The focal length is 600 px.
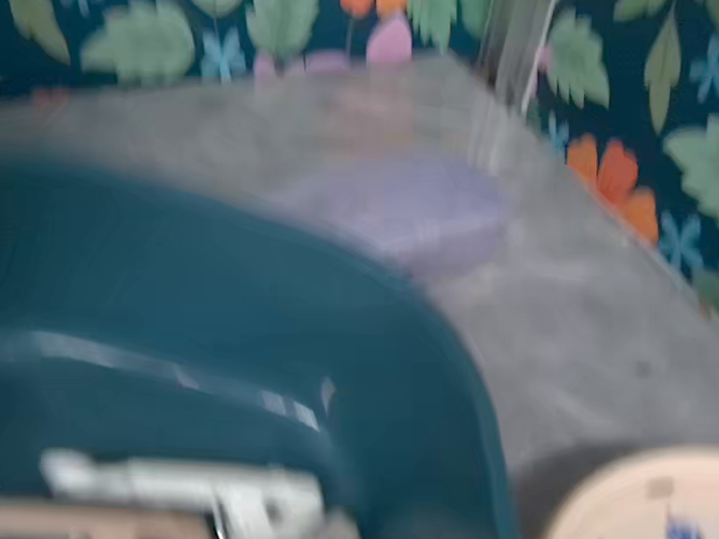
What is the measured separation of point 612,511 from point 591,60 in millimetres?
338

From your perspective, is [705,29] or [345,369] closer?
[345,369]

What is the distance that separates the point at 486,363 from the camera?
268mm

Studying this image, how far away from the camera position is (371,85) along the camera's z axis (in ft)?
1.466

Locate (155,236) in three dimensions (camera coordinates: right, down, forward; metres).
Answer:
(-0.068, -0.010, 0.193)

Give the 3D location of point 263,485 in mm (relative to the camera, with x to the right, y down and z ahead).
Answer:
(-32, 67, 191)

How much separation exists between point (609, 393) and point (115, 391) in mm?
202

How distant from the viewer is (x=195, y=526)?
0.581ft

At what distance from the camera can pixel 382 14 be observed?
47.4 cm

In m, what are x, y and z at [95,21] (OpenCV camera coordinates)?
(-0.178, -0.153, 0.396)

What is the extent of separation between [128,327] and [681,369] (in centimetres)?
23.9

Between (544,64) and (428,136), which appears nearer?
(428,136)

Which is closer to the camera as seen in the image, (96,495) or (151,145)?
(96,495)

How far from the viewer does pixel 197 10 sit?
1.377 feet

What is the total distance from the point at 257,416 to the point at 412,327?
7.0cm

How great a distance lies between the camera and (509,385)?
10.32 inches

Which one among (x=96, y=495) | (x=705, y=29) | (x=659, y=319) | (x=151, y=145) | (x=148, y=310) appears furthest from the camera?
(x=705, y=29)

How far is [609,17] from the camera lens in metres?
0.451

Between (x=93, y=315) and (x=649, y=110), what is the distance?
368 millimetres

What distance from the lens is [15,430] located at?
0.610 feet

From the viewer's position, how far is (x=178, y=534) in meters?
0.173

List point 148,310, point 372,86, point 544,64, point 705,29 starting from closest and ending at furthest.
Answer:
1. point 148,310
2. point 705,29
3. point 372,86
4. point 544,64

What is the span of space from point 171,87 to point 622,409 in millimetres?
336
